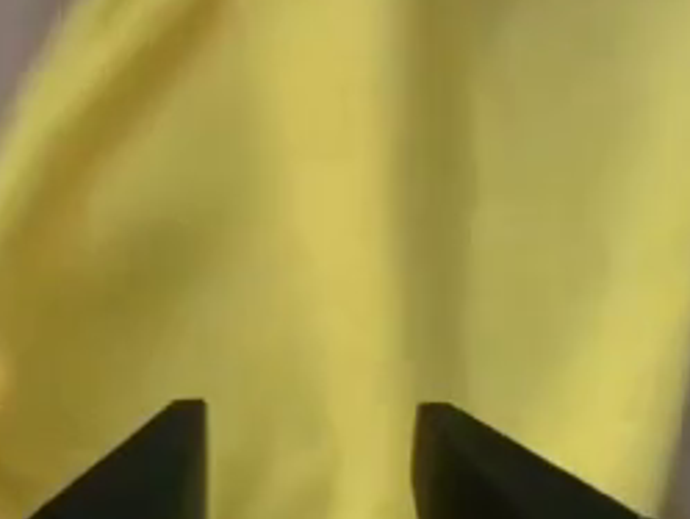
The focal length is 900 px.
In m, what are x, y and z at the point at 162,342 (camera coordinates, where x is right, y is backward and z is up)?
(-0.044, -0.209, -0.020)

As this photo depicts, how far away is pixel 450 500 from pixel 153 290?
0.442 feet

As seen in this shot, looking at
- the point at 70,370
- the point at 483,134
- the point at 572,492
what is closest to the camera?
the point at 572,492

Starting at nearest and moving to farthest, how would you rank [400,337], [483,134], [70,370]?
[70,370] < [400,337] < [483,134]

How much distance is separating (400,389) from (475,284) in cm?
4.0

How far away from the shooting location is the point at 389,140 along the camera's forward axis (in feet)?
0.786

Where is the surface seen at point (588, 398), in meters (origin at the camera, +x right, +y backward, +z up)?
(0.064, -0.244, -0.037)

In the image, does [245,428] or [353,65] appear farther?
[353,65]

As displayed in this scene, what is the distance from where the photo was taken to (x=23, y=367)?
193 mm

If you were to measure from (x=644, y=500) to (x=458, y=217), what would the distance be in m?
0.088

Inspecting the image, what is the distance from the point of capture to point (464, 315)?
0.241 meters

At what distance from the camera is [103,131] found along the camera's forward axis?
21.7cm

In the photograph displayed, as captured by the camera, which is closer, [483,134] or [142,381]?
[142,381]

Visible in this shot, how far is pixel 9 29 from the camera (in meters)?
0.222

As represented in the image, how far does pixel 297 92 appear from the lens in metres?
0.239

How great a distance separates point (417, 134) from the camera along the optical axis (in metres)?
0.246

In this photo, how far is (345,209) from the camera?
0.761 ft

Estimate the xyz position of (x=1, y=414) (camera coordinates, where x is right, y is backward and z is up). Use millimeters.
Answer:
(-75, -188, -34)

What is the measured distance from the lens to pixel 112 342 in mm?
204

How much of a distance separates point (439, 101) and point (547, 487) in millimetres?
184

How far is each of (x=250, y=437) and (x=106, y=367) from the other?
0.037 m

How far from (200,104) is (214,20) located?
0.083 ft

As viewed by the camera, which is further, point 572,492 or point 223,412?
point 223,412
